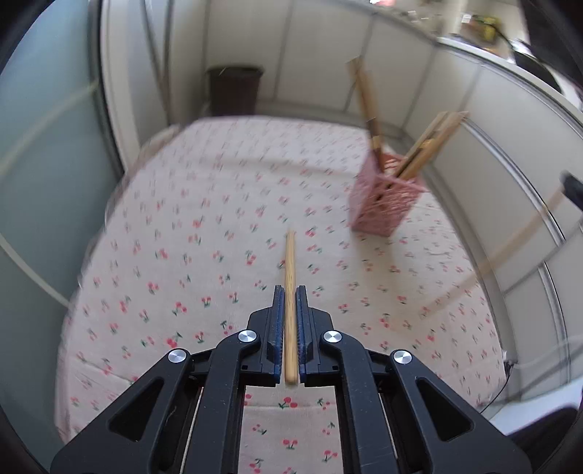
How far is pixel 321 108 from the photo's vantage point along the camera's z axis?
3.679 feet

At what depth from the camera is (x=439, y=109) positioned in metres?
0.830

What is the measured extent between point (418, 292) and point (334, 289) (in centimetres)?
12.8

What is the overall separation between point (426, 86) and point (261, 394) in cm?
147.3

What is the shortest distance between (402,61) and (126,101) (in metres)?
1.282

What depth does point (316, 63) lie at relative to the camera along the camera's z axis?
0.894 m

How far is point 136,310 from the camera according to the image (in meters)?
0.198

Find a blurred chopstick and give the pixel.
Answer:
(524, 233)

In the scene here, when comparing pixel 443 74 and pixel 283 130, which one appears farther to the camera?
pixel 443 74

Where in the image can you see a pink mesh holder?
(383, 197)

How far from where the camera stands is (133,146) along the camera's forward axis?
33.6cm

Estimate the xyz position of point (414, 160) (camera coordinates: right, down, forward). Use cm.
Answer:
(17.3, -11.0, 27.0)

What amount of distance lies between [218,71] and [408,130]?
3.697 feet

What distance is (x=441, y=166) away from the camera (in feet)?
2.925

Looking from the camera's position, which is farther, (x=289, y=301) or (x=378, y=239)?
(x=378, y=239)

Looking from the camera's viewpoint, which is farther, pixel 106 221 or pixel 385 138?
pixel 385 138

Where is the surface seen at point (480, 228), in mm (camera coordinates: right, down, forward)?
(757, -39, 662)

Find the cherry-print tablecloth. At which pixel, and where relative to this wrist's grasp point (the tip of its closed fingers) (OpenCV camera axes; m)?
[203,233], offset (-0.113, -0.041, 0.146)

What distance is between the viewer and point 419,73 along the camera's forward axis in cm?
86.5

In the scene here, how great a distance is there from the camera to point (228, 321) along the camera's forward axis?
0.215 m

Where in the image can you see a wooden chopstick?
[290,277]
